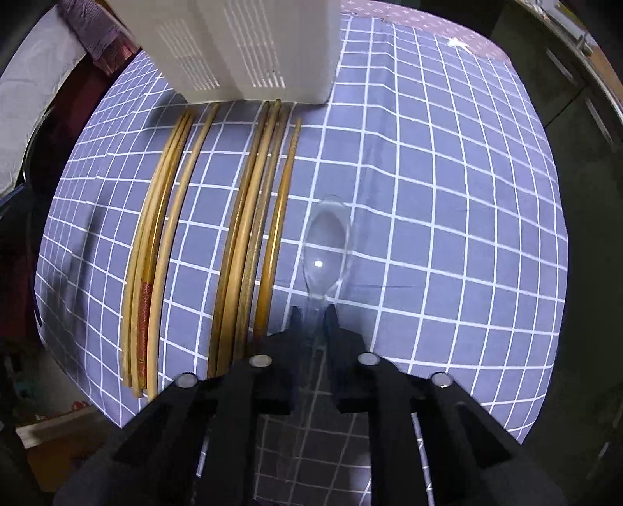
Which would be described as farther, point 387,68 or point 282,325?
point 387,68

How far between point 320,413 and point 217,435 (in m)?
0.094

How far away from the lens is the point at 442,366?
119 millimetres

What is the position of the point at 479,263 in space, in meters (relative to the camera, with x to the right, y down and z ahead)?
(0.109, 0.004, 0.126)

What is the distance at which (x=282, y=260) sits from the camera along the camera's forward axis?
137mm

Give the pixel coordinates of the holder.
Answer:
(241, 47)

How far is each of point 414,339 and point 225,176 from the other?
158 millimetres

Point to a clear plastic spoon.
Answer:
(326, 249)

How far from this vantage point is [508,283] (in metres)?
0.122

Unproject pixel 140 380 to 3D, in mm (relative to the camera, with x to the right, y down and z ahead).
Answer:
(-126, 92, 128)

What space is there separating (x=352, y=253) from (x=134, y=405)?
20.9cm

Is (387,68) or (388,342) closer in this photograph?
(388,342)

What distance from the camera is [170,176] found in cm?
15.2

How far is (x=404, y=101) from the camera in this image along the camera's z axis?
0.487ft

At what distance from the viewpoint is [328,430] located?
0.388ft

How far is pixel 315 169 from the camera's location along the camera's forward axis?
0.471 ft

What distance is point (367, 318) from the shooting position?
0.419ft

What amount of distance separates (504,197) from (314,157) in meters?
0.144
